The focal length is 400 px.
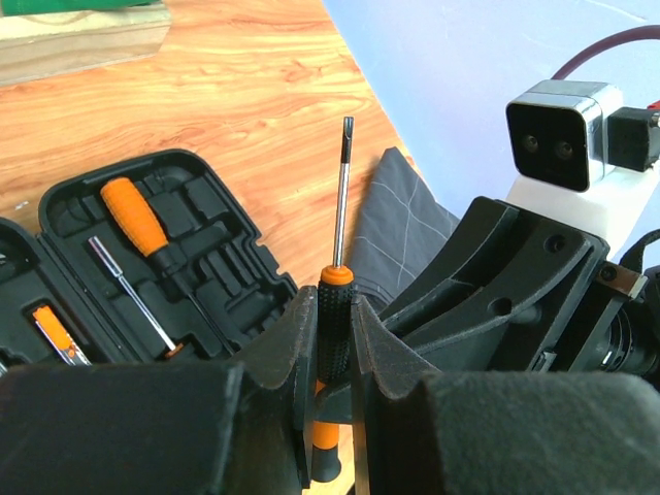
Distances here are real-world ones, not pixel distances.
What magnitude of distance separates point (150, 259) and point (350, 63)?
1.574 ft

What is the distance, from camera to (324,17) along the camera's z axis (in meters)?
0.636

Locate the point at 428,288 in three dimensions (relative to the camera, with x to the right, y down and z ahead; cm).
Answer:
(4.1, 1.6, 17.8)

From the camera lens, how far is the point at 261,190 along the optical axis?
0.435 m

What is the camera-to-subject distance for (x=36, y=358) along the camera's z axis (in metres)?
0.241

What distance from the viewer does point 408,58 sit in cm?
65.2

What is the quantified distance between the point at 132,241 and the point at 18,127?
12.2 centimetres

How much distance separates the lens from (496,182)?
65.2cm

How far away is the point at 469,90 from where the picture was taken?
24.40 inches

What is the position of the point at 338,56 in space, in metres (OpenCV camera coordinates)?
(0.004, -0.304, 0.624)

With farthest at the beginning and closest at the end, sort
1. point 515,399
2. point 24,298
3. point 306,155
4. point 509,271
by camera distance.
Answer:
point 306,155
point 24,298
point 509,271
point 515,399

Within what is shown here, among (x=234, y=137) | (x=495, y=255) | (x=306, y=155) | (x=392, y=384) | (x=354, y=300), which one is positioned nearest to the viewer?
(x=392, y=384)

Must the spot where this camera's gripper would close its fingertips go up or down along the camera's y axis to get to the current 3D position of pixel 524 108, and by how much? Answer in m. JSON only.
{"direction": "up", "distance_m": 0.082}

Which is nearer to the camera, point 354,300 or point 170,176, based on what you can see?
point 354,300

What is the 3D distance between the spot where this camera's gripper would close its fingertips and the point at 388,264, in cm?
35.4

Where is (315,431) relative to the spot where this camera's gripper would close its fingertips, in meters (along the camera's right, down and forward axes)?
(-0.007, 0.049, 0.001)

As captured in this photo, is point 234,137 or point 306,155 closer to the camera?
point 234,137

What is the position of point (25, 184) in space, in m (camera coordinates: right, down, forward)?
(-0.229, -0.049, 0.292)

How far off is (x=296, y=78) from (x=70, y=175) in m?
0.323

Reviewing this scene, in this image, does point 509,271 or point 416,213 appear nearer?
point 509,271

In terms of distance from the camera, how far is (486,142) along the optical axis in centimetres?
63.7

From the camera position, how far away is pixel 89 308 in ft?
0.865

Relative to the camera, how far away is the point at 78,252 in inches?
11.12

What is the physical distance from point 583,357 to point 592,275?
1.36 inches

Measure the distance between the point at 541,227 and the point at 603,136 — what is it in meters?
0.044

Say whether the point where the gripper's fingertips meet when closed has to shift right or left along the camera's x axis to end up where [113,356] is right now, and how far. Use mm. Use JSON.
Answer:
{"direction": "left", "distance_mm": 146}
